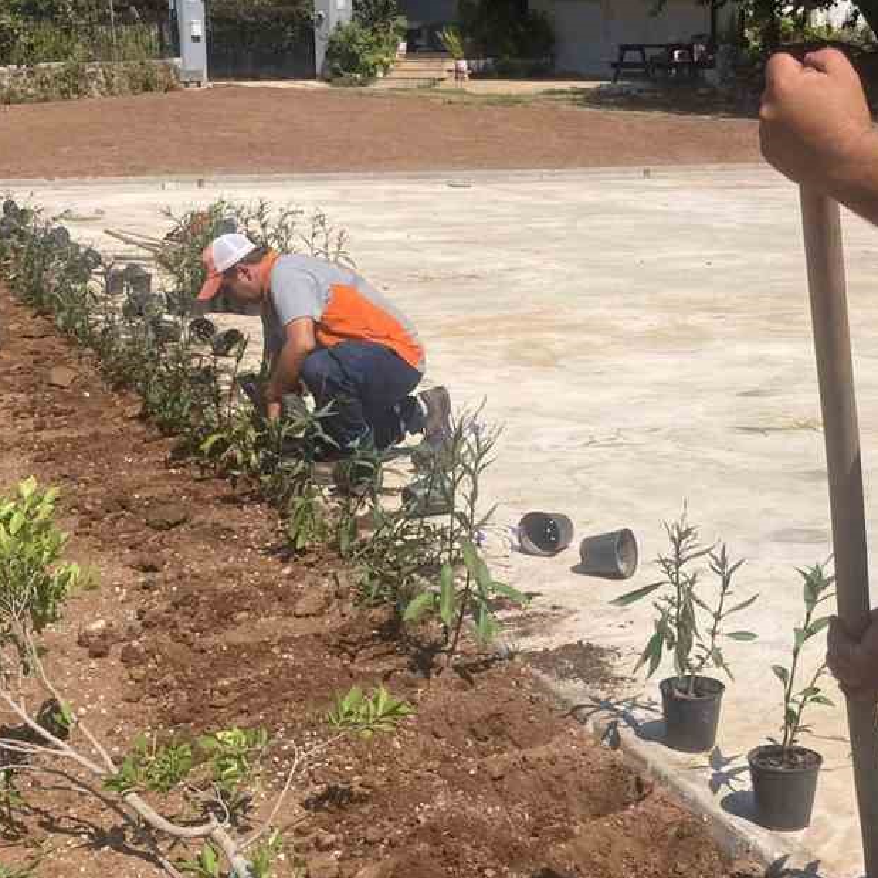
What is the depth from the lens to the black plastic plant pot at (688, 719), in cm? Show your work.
Edge pixels: (692, 674), (692, 754)
True span across the line of sight ≈ 18.9 cm
Apparent span = 754 − 674 = 80 px
Focal length ≈ 1760 px
Depth = focal length × true span / apparent span = 1760 × 18.9 / 80 = 415.8 cm
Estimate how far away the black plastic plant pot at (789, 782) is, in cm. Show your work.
Edge pixels: (783, 744), (783, 832)
True span across the line of sight ≈ 18.9 cm
Apparent span = 832 − 744 = 88 px
Depth = focal length × true span / apparent span = 1760 × 18.9 / 88 = 378.0 cm
